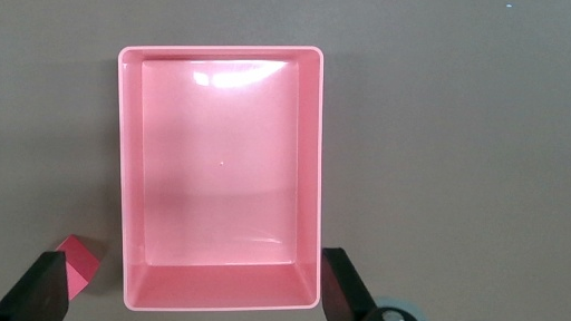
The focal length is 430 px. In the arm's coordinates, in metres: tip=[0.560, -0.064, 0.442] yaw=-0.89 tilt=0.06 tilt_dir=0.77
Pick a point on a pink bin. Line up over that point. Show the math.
Pink bin: at (222, 120)
Spot straight below the gripper: (214, 126)
Error right in the picture ~ 0.011 m
Error up in the picture ~ 0.007 m
Picture right, in the arm's axes = (cos(yaw), sin(yaw)) = (cos(-0.89), sin(-0.89)) = (0.629, -0.777)
Picture up, in the arm's axes = (-sin(yaw), cos(yaw)) = (0.777, 0.629)
Move = error right * picture right + error up * picture up = 0.011 * (0.629, -0.777) + 0.007 * (0.777, 0.629) = (0.012, -0.004) m
Goal = tip + move = (0.560, -0.064) + (0.012, -0.004) = (0.572, -0.068) m
Length of the move = sqrt(0.012**2 + (-0.004)**2) = 0.013 m
Lined up before moving (within 0.02 m)? 0.013 < 0.02, so yes
